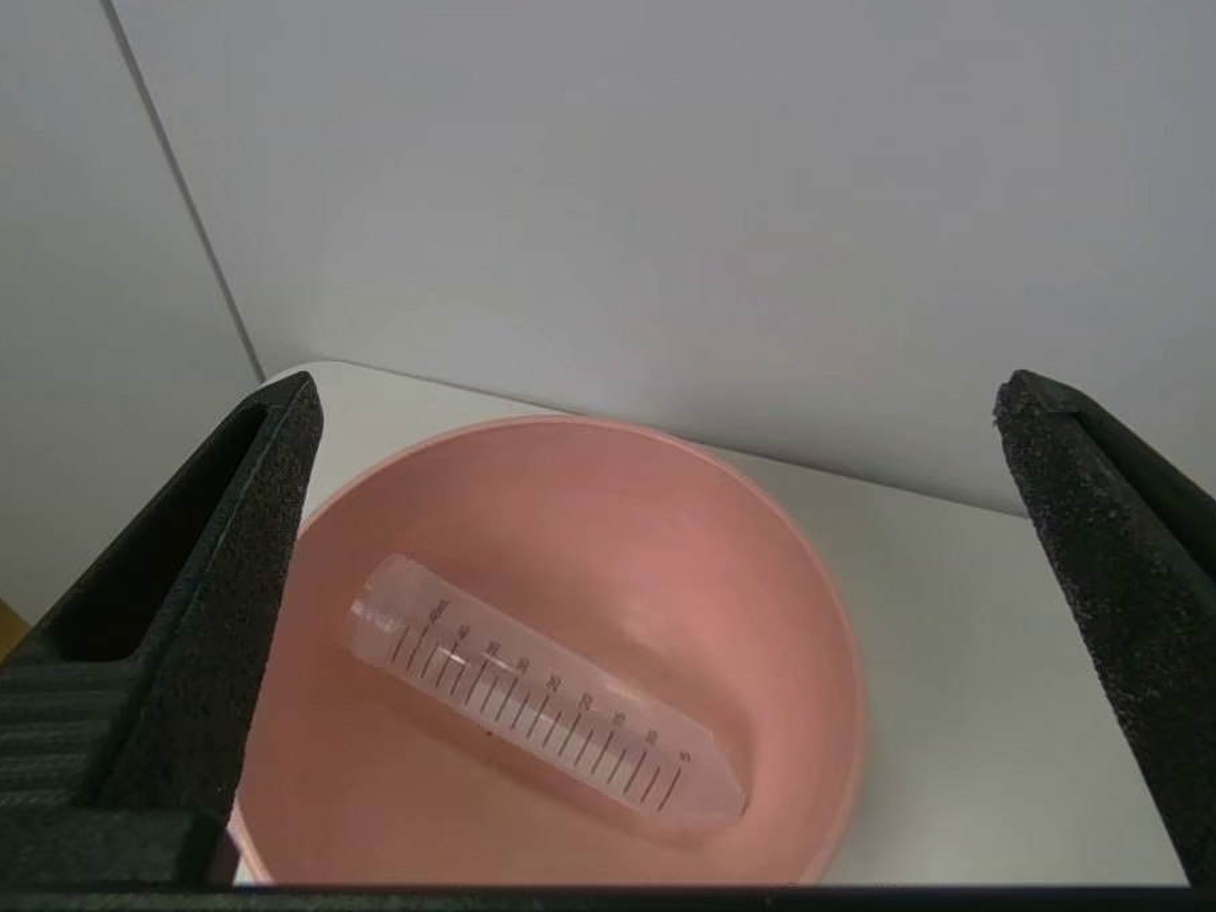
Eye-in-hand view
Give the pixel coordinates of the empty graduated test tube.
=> [544, 701]
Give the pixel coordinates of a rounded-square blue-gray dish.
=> Not visible
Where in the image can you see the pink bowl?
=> [810, 593]
